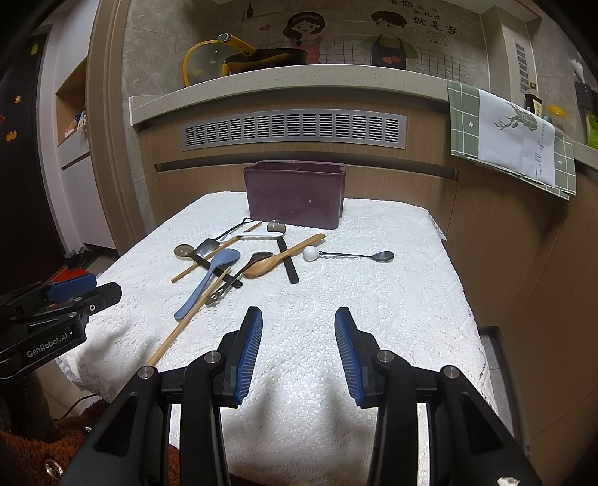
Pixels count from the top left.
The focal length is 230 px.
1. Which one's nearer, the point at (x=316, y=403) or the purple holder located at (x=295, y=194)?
That's the point at (x=316, y=403).
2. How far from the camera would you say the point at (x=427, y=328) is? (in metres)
About 0.216 metres from the camera.
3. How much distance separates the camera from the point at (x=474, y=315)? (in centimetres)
Estimated at 62.0 centimetres.
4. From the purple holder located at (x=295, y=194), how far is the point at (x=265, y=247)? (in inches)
Close to 4.2 inches.
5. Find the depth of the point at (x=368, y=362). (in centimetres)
Looks like 7.6 centimetres.
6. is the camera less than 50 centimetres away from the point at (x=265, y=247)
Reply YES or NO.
YES
